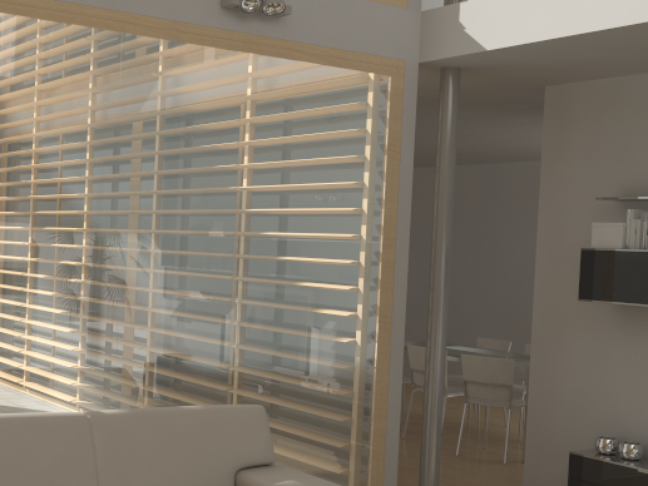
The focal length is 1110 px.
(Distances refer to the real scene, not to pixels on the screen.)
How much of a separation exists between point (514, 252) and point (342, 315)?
676 centimetres

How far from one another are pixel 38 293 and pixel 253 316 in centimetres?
122

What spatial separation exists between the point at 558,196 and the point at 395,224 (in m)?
1.24

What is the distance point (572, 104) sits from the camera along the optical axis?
707 centimetres

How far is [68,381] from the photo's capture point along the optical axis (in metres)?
5.38

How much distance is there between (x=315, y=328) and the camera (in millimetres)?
6215

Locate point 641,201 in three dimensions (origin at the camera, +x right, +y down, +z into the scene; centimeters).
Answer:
(184, -24, 654)

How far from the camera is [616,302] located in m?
6.31

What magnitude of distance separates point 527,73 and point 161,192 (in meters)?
2.47

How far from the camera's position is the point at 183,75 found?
572 cm

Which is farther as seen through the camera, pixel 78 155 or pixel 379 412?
pixel 379 412

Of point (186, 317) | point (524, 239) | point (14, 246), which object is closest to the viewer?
point (14, 246)

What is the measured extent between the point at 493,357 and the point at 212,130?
433 cm

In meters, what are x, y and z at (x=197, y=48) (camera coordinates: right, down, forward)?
(-0.65, -1.00, 5.76)

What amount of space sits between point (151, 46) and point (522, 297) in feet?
25.7

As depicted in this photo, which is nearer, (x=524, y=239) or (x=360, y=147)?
(x=360, y=147)

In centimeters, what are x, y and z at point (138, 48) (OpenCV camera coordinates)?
(-93, -97, 557)

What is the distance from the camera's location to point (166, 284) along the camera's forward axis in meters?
5.68

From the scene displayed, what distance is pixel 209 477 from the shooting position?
15.7ft

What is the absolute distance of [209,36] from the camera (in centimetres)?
580

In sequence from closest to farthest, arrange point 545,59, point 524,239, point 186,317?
point 186,317 → point 545,59 → point 524,239

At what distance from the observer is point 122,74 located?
5.52m

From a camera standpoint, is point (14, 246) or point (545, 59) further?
point (545, 59)
